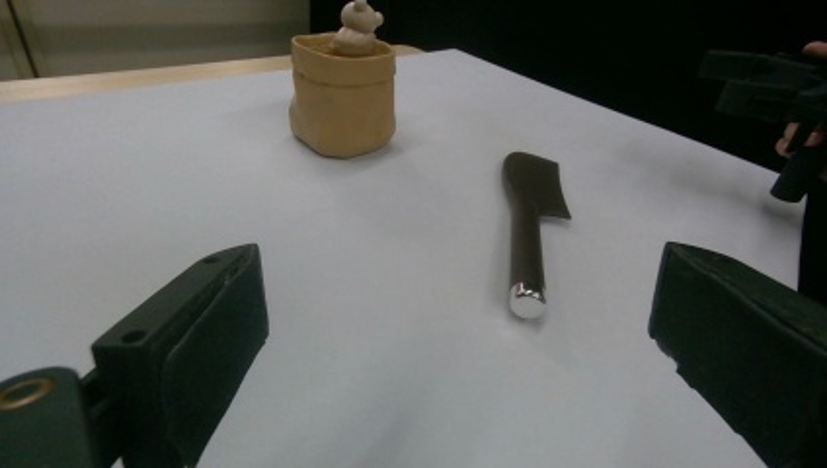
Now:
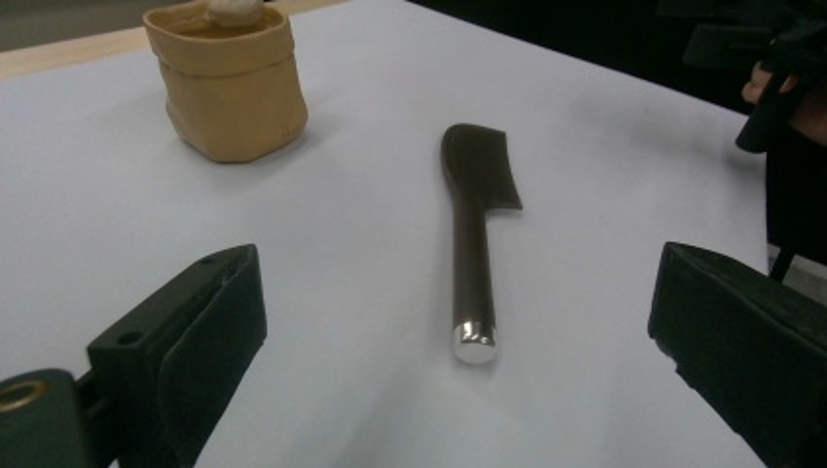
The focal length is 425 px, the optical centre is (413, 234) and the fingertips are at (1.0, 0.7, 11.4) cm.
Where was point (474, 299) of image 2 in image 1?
[528, 268]
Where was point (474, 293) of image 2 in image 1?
[528, 264]
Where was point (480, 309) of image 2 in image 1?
[533, 274]
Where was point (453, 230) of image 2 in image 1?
[511, 226]
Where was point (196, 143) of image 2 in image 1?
[307, 139]
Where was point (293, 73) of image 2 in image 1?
[391, 93]
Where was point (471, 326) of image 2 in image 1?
[525, 285]
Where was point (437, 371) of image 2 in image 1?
[493, 321]
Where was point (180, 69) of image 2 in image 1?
[311, 77]
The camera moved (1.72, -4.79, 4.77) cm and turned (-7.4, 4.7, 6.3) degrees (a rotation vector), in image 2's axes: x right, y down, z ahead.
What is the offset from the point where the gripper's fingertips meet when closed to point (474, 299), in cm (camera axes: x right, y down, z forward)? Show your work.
In image 1: (528, 268)
Lens distortion: small
Corrected for the turn = (528, 268) rotated by (7.4, -4.7, -6.3) degrees = (491, 202)
Shift in y = 202 - 299 = -97 px
Pixels from centre = 202 - 234 = -32 px
Depth = (focal length · move down - pixels from centre · move ahead) / shift = (425 · (-4.79) - (-32) · 4.77) / (-97) = (-2035.75 - (-152.64)) / (-97) = -1883.11 / (-97) = 19.4 cm
Right of the camera = (x - centre x) · depth / focal length = (474 - 413) · 19.4 / 425 = 2.8 cm
Down from the camera = (y - centre y) · depth / focal length = (299 - 234) · 19.4 / 425 = 3.0 cm
From the fingertips = (right, down, depth) - fingertips = (2.8, 3.0, 19.4) - (1.0, 0.7, 11.4) = (1.8, 2.3, 8.0) cm
Would closing now pinch that exact spot? no
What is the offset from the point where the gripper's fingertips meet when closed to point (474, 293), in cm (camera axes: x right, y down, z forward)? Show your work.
In image 1: (528, 264)
Lens distortion: small
Corrected for the turn = (528, 264) rotated by (7.4, -4.7, -6.3) degrees = (491, 198)
Shift in y = 198 - 293 = -95 px
Pixels from centre = 198 - 234 = -36 px
Depth = (focal length · move down - pixels from centre · move ahead) / shift = (425 · (-4.79) - (-36) · 4.77) / (-95) = (-2035.75 - (-171.72)) / (-95) = -1864.03 / (-95) = 19.6 cm
Right of the camera = (x - centre x) · depth / focal length = (474 - 413) · 19.6 / 425 = 2.8 cm
Down from the camera = (y - centre y) · depth / focal length = (293 - 234) · 19.6 / 425 = 2.7 cm
From the fingertips = (right, down, depth) - fingertips = (2.8, 2.7, 19.6) - (1.0, 0.7, 11.4) = (1.8, 2.0, 8.2) cm
Would closing now pinch that exact spot? no
